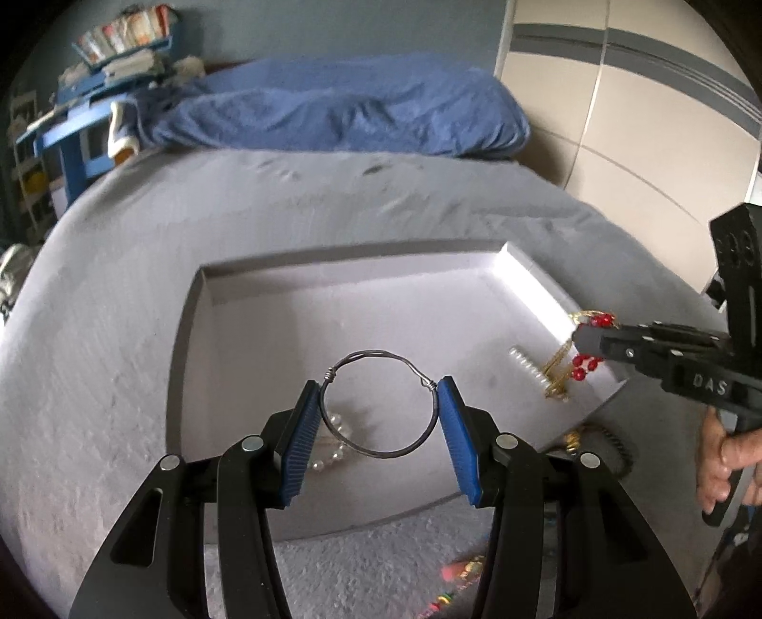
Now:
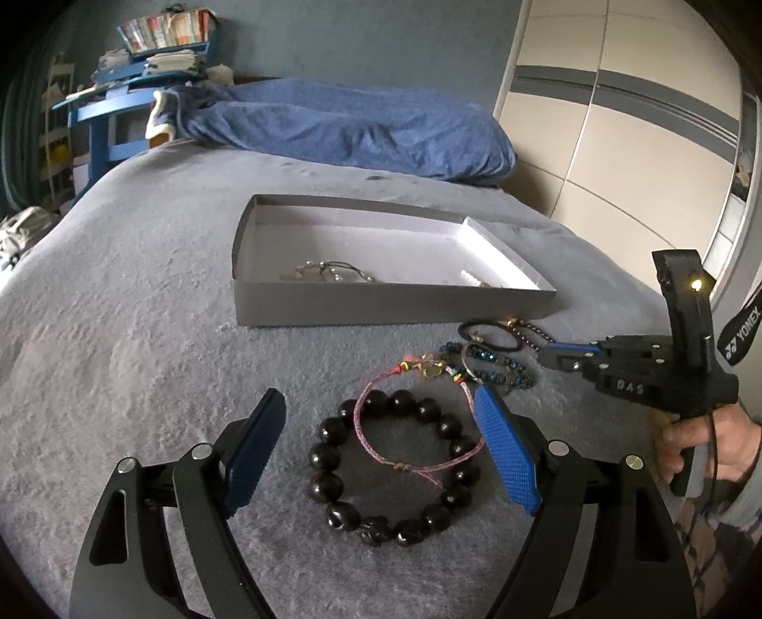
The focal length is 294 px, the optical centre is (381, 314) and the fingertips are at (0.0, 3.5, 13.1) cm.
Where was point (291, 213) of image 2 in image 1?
[258, 280]
